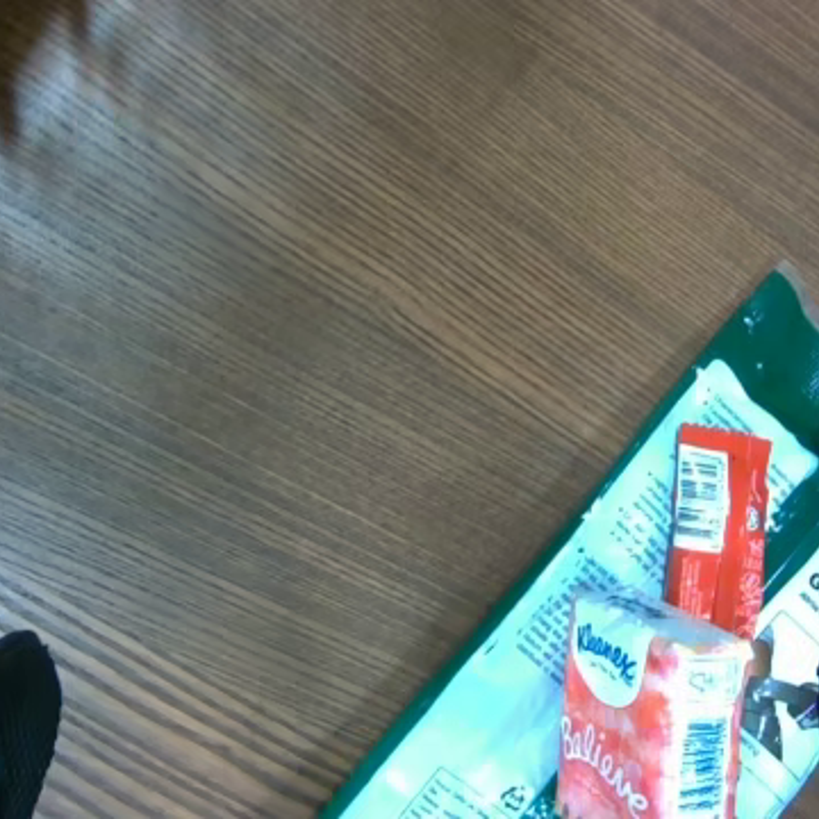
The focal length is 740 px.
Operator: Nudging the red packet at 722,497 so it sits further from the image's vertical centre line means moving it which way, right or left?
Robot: Right.
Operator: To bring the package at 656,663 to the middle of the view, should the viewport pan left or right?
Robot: Right.
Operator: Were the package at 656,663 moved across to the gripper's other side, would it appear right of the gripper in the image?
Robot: No.
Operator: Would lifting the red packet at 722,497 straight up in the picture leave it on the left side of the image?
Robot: No.
